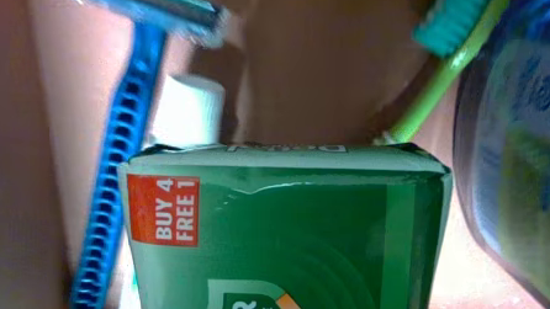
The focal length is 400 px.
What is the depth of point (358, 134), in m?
0.13
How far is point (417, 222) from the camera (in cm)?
6.1
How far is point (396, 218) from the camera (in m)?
0.06
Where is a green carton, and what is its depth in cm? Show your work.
Position in the image: (286, 240)
Edges: (138, 279), (430, 279)
Span in the image = 430 - 138 = 292 px
Physical span ~ 4.8 cm
Distance = focal length * physical span / span in the image = 400 * 4.8 / 292 = 6.6 cm
